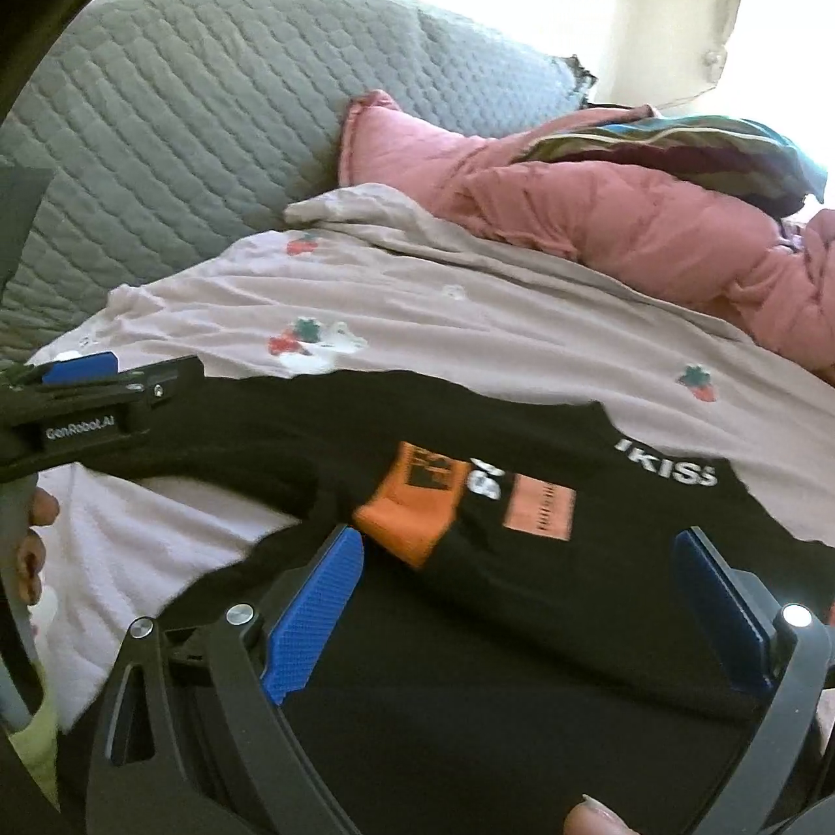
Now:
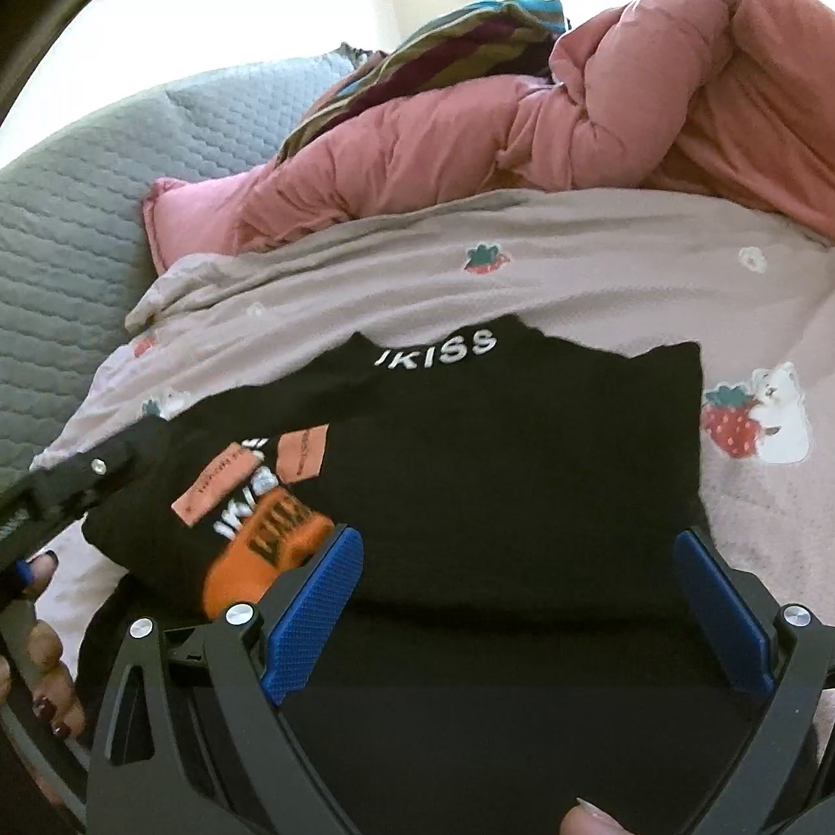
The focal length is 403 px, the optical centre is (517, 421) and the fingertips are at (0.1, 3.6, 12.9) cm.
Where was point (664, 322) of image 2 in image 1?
[810, 512]
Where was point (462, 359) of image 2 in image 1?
[691, 485]
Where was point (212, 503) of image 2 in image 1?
[434, 508]
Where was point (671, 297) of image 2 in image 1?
[820, 494]
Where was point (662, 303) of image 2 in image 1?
[813, 496]
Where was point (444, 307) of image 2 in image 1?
[670, 418]
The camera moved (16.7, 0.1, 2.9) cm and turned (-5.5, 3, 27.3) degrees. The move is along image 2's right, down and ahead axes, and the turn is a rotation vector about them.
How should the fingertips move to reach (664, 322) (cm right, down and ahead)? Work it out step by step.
Match in image 1: (810, 512)
Lens distortion: too large to triangulate
Estimated depth ≈ 29.7 cm
Right of the camera ≈ 11.6 cm
Down from the camera ≈ -7.8 cm
From the fingertips = (right, down, depth) - fingertips = (11.6, -7.8, 29.7) - (0.1, 3.6, 12.9) = (11.5, -11.4, 16.8) cm
Would closing now pinch that exact spot? no
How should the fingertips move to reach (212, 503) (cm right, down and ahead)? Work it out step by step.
Match in image 1: (434, 508)
Lens distortion: too large to triangulate
Estimated depth ≈ 19.7 cm
Right of the camera ≈ -19.4 cm
Down from the camera ≈ 5.2 cm
From the fingertips = (right, down, depth) - fingertips = (-19.4, 5.2, 19.7) - (0.1, 3.6, 12.9) = (-19.5, 1.6, 6.8) cm
Would closing now pinch that exact spot? no
